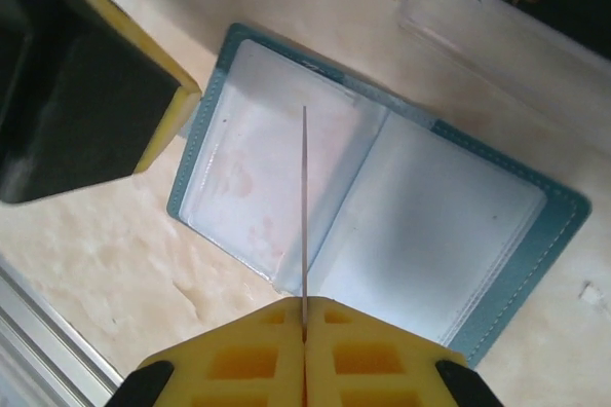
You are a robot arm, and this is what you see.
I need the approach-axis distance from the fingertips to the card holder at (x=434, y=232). 2.3 in.
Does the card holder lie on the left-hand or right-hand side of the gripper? Right.
